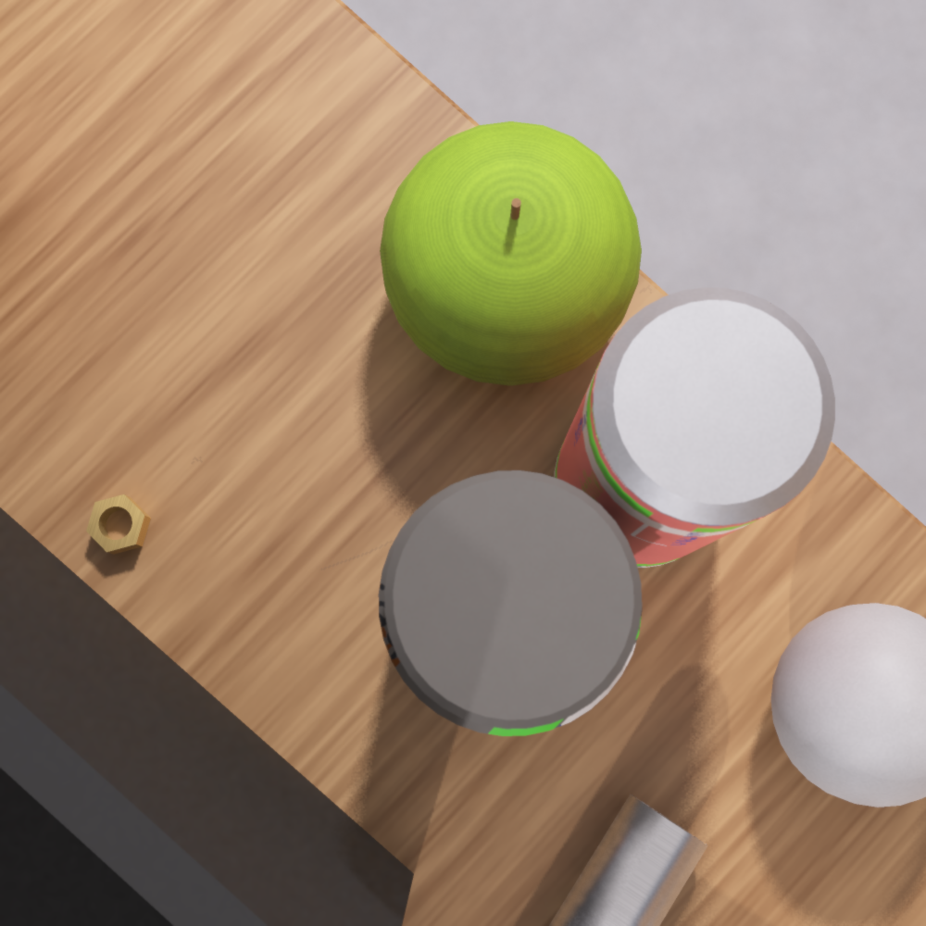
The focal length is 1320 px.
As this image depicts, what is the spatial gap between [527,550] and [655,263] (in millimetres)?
962

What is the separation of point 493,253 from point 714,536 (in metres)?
0.100

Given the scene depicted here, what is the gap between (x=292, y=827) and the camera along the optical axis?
1.064ft

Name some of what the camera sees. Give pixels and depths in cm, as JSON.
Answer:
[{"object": "nut", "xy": [104, 514], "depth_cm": 41.0}, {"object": "jar", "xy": [510, 603], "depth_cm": 28.6}]

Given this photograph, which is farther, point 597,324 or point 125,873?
point 597,324

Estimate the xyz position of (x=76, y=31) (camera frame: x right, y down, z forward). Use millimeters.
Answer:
(-129, -143, 440)

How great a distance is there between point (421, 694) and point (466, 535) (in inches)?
1.60

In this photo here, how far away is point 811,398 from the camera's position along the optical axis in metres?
0.285

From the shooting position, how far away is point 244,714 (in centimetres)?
40.7

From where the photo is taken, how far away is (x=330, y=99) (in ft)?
1.433

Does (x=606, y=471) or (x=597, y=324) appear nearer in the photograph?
(x=606, y=471)

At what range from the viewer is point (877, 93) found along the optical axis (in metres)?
1.239

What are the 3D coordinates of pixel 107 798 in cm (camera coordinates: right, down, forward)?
(-6.4, 6.0, 23.7)

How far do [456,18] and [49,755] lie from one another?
1.119 metres

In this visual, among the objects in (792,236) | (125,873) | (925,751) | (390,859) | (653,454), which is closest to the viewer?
(125,873)

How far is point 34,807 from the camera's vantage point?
0.400 metres

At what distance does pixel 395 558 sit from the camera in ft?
0.946

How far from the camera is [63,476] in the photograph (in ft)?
1.371
